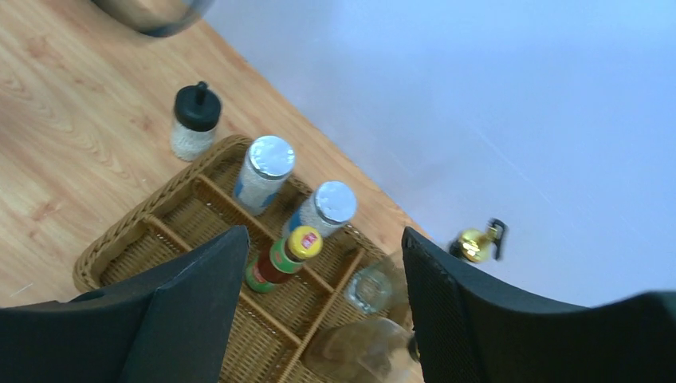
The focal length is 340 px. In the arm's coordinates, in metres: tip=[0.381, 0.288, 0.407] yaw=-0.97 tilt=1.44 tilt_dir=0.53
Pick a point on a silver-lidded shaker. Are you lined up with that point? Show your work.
Silver-lidded shaker: pixel (266, 169)
Going straight down, the gripper lands at: (201, 343)
Gap right in the image ≈ 0.019 m
Gap up in the image ≈ 0.175 m
Image right, in the arm's axes = (cos(yaw), sin(yaw)) = (cos(-0.97), sin(-0.97)) = (0.565, -0.825)
Image up, in the arm's axes = (-sin(yaw), cos(yaw)) = (0.825, 0.565)
Move = gap right × image right + gap up × image up = 0.019 × (0.565, -0.825) + 0.175 × (0.825, 0.565) = (0.155, 0.083) m
Target = tip + move = (0.381, 0.288) + (0.155, 0.083) = (0.536, 0.371) m
Length of the move = √(0.155² + 0.083²) = 0.176 m
Lined up (within 0.02 m)? 0.176 ≥ 0.02, so no
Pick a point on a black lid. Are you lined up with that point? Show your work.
Black lid: pixel (198, 103)
Going straight down, the gripper lands at: (201, 343)
Gap right in the image ≈ -0.077 m
Gap up in the image ≈ 0.277 m
Image right, in the arm's axes = (cos(yaw), sin(yaw)) = (cos(-0.97), sin(-0.97)) = (0.565, -0.825)
Image up, in the arm's axes = (-sin(yaw), cos(yaw)) = (0.825, 0.565)
Move = gap right × image right + gap up × image up = -0.077 × (0.565, -0.825) + 0.277 × (0.825, 0.565) = (0.185, 0.220) m
Target = tip + move = (0.381, 0.288) + (0.185, 0.220) = (0.566, 0.508) m
Length of the move = √(0.185² + 0.220²) = 0.287 m
Lined up (within 0.02 m)? 0.287 ≥ 0.02, so no
